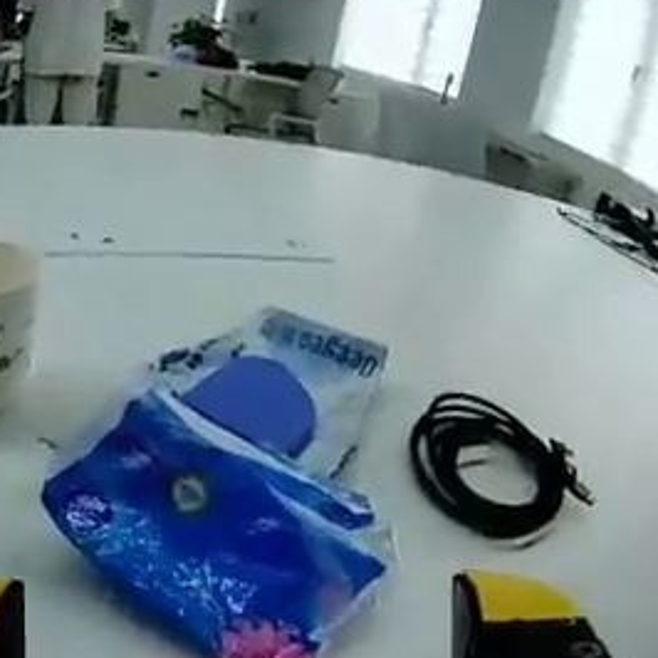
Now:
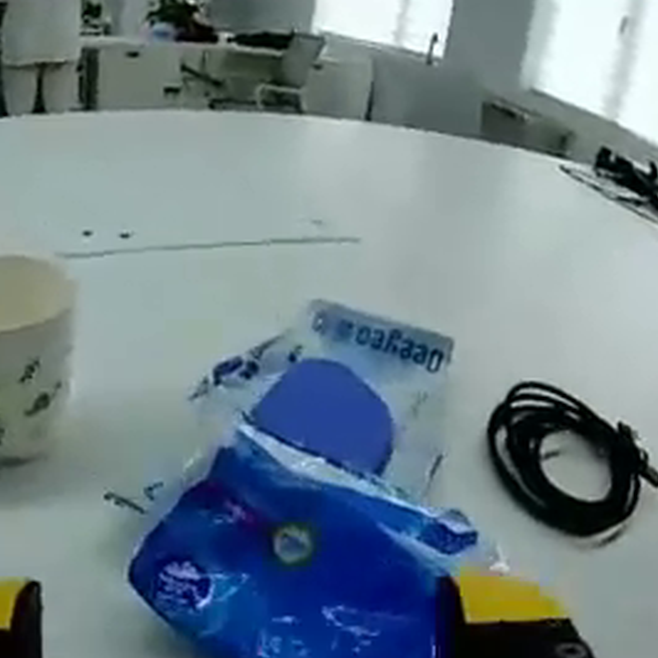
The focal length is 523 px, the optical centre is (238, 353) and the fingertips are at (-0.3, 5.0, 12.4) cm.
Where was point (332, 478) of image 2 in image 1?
[240, 450]
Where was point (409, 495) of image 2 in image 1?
[316, 476]
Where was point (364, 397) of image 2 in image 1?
[295, 392]
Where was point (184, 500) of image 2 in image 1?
[99, 446]
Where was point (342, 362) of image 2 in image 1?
[281, 361]
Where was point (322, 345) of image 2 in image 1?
[267, 347]
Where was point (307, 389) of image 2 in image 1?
[243, 381]
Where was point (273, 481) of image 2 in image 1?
[173, 434]
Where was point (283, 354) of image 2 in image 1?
[226, 350]
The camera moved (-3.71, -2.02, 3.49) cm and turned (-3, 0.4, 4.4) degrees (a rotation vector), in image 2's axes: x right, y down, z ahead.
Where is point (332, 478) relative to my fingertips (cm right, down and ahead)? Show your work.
In image 1: (240, 450)
Lens distortion: small
Without the rotation = (240, 450) rotated by (3, -0.4, -4.4) degrees = (243, 422)
Parallax in x = 243 − 332 = -89 px
Pixels from centre = 243 − 238 = 5 px
Depth = (focal length × move right − pixels from centre × move ahead) / parallax = (523 × (-3.71) − 5 × 3.49) / (-89) = (-1940.33 − 17.45) / (-89) = -1957.78 / (-89) = 22.0 cm
Right of the camera ≈ 4.1 cm
Down from the camera ≈ 5.4 cm
From the fingertips = (right, down, depth) − fingertips = (4.1, 5.4, 22.0) − (-0.3, 5.0, 12.4) = (4.4, 0.4, 9.6) cm
Between the fingers? no
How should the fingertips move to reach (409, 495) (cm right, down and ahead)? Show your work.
In image 1: (316, 476)
Lens distortion: too large to triangulate
Depth ≈ 22.9 cm
Right of the camera ≈ 8.0 cm
Down from the camera ≈ 6.7 cm
From the fingertips = (right, down, depth) − fingertips = (8.0, 6.7, 22.9) − (-0.3, 5.0, 12.4) = (8.3, 1.7, 10.5) cm
Between the fingers? no
